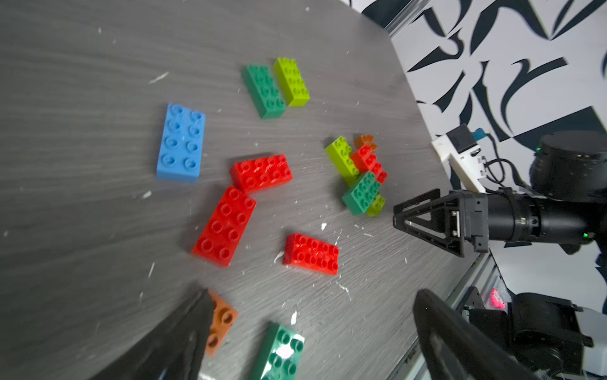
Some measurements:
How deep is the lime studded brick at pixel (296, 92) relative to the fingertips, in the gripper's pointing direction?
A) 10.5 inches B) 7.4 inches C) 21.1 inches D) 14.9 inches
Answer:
A)
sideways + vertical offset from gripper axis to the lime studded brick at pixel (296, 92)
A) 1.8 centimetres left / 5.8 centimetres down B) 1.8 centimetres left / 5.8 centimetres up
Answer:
B)
